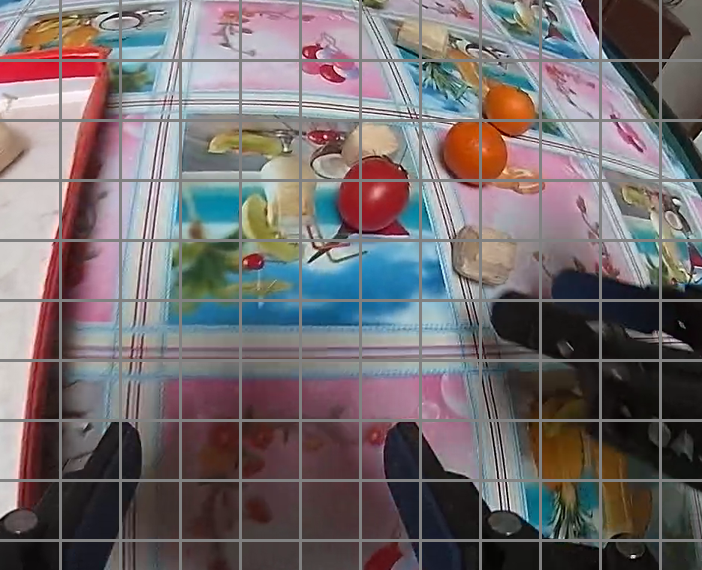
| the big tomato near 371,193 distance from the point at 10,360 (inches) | 6.3 |
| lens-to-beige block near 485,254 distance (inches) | 7.8 |
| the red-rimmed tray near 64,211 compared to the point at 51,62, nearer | red-rimmed tray near 64,211 |
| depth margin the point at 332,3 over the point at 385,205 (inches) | 5.3 |
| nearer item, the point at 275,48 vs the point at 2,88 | point at 2,88 |
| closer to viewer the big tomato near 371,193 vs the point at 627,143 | big tomato near 371,193 |
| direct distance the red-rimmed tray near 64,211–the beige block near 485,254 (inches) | 6.8 |
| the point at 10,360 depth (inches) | 5.4 |
